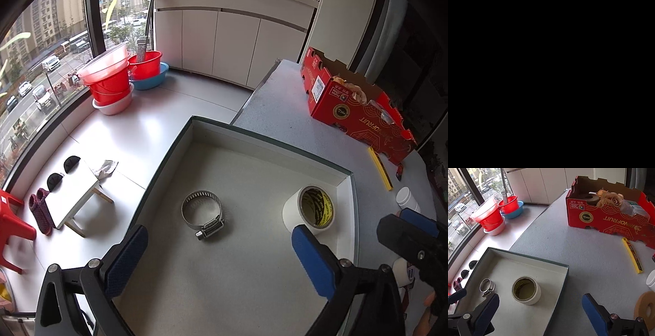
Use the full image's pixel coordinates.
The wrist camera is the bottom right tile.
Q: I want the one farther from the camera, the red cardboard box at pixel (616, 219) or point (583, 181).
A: point (583, 181)
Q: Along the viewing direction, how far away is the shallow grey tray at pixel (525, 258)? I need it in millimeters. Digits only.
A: 205
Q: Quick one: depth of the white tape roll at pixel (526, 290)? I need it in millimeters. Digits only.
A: 185
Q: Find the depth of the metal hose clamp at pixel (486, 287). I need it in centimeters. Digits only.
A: 19.6
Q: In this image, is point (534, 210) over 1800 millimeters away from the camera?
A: no
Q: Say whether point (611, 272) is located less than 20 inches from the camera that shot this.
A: yes
